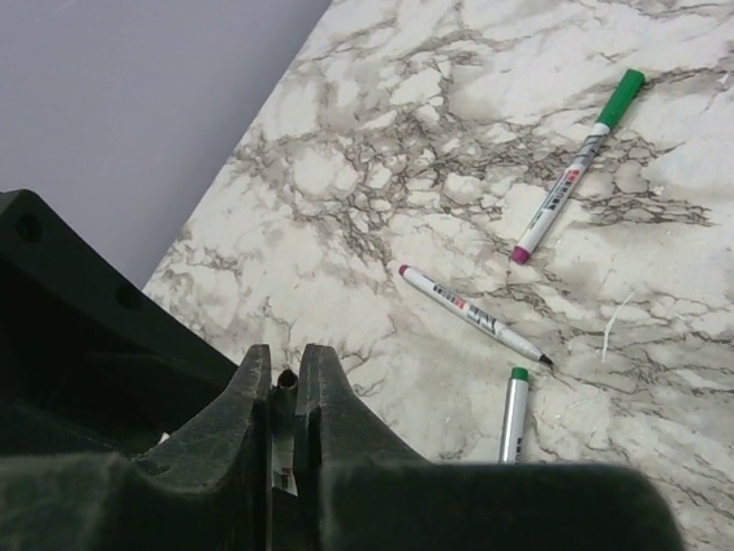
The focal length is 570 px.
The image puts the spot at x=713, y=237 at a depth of 296 millimetres.
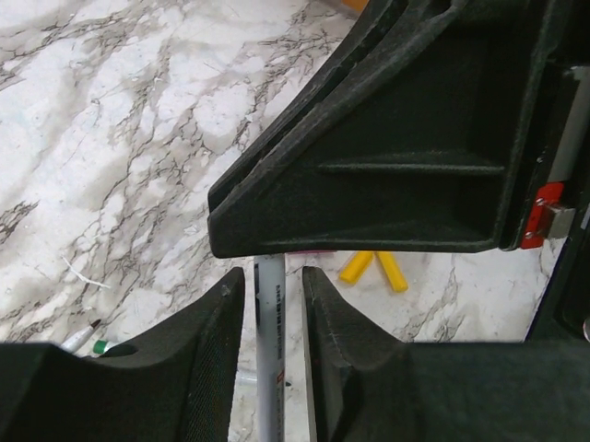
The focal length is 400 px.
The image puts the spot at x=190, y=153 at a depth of 342 millimetres.
